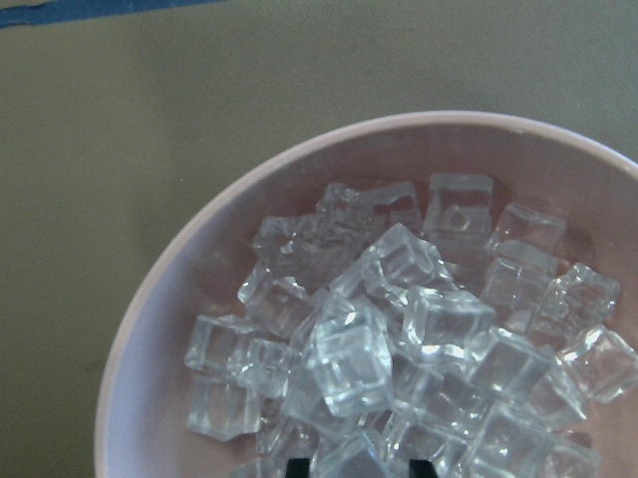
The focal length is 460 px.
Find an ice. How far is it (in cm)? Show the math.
Position in the image: (224, 408)
Edges: (192, 403), (259, 420)
Span in the image = √((259 − 192)² + (420 − 403)²) = 69 px
Real span ≈ 2.8 cm
Depth = focal length × real span ÷ span in the image = 460 × 2.8 ÷ 69 = 18.7 cm
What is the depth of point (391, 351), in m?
0.161
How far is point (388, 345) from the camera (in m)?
0.161
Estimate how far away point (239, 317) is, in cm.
18.5
